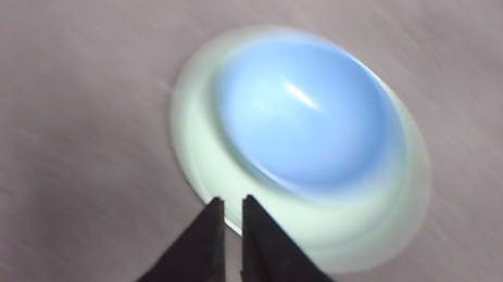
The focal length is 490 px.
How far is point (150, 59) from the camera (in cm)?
44.7
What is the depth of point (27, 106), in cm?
40.2
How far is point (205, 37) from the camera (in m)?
0.47
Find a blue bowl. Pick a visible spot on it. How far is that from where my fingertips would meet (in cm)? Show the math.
Where the fingertips would meet: pixel (238, 211), depth ~ 12.3 cm
Blue bowl: pixel (306, 116), depth ~ 43.2 cm
Ahead = object depth - fingertip depth = 43.2 - 12.3 = 30.9 cm
Right of the fingertips ~ 6.3 cm
Down from the fingertips ~ -0.9 cm
Distance = sqrt(ahead**2 + right**2 + down**2) = sqrt(30.9**2 + 6.3**2 + (-0.9)**2) = 31.5 cm
